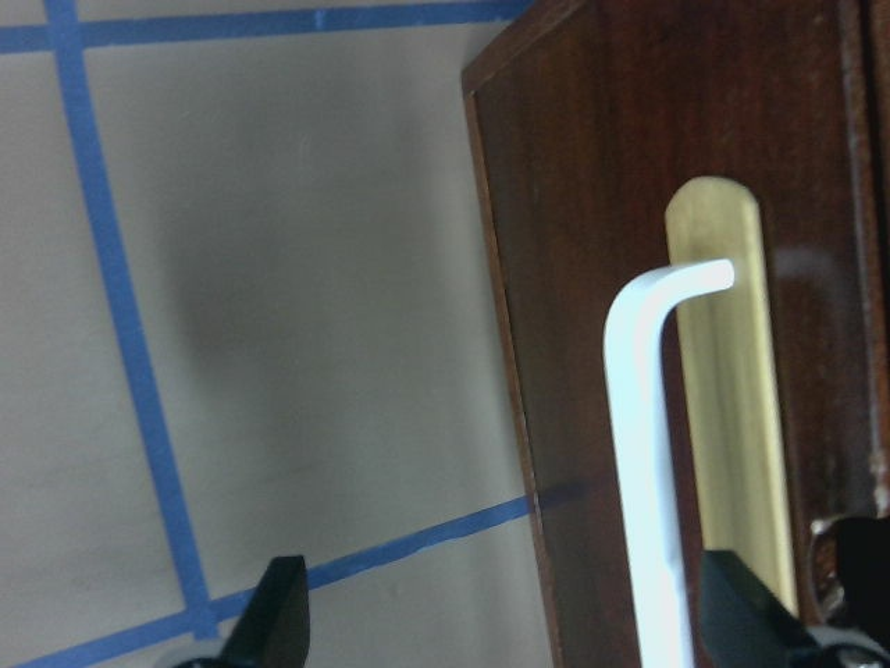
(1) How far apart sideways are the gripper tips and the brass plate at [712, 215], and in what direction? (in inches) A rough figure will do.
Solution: right by 2 inches
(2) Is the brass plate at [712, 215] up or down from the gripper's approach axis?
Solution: up
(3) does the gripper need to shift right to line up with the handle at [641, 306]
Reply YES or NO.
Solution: YES
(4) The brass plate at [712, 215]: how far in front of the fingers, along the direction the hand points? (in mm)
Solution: about 16 millimeters
